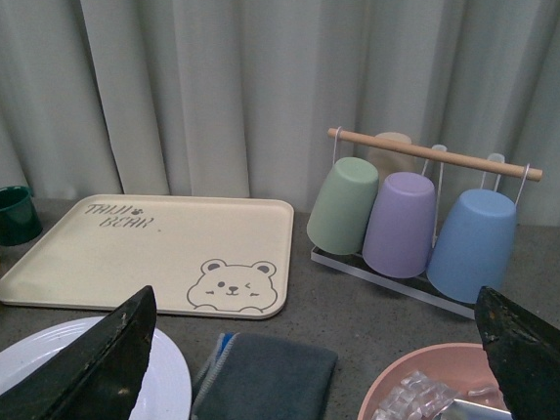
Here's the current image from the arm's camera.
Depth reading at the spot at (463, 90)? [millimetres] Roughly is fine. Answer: 602
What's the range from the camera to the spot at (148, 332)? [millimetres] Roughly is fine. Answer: 93
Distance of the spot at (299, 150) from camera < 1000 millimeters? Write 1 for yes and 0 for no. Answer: 1
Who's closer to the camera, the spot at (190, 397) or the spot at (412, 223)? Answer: spot at (190, 397)
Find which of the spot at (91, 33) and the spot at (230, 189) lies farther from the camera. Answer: spot at (230, 189)
